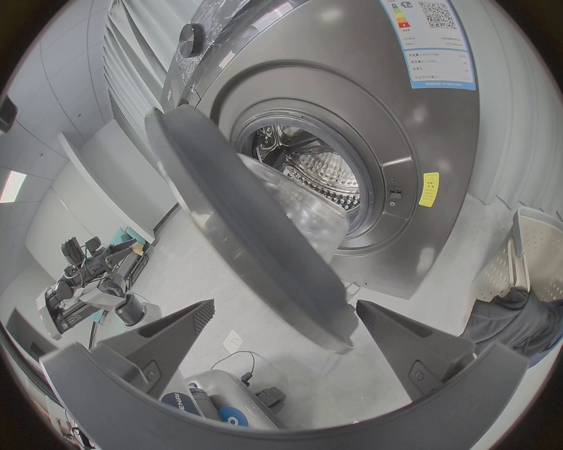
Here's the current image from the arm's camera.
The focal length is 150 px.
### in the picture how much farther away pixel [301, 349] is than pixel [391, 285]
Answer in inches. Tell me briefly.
Approximately 3.7 inches.

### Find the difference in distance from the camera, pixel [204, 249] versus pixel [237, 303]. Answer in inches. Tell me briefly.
Looks like 21.1 inches.

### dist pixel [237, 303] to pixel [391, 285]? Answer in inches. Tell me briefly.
Somewhere around 28.2 inches.

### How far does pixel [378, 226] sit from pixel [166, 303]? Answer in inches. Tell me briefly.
About 61.3 inches, straight-line.

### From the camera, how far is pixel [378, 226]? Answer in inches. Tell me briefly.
Depth: 9.9 inches.

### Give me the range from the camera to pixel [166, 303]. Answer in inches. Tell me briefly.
About 40.7 inches from the camera.

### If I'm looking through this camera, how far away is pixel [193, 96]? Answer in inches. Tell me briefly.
8.5 inches from the camera.

